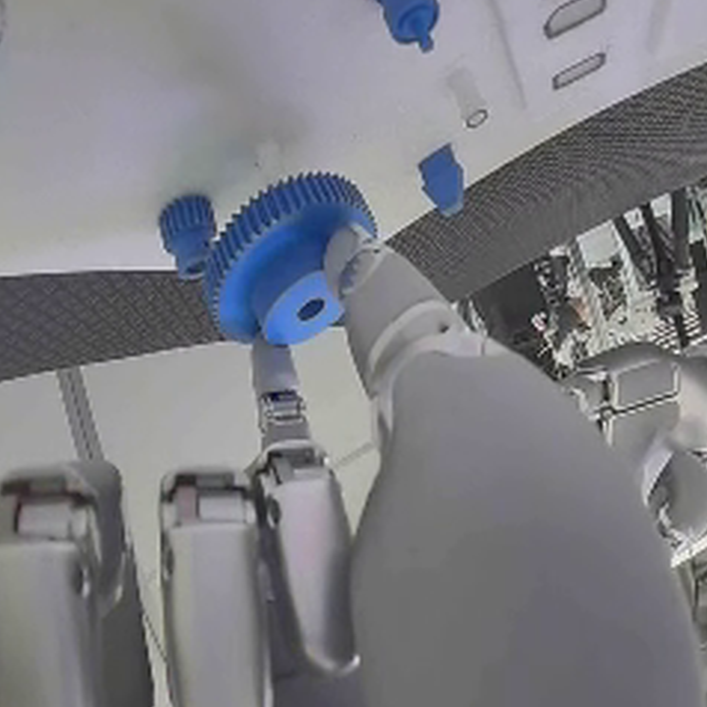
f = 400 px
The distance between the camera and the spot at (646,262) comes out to 0.594 meters.
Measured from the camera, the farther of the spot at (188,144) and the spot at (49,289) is the spot at (49,289).
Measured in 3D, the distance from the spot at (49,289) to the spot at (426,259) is 0.323 meters.
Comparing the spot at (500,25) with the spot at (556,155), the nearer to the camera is the spot at (500,25).
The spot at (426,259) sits 0.396 meters from the camera.
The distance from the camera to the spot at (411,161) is 0.201 meters.
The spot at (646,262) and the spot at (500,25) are 0.662 meters apart.
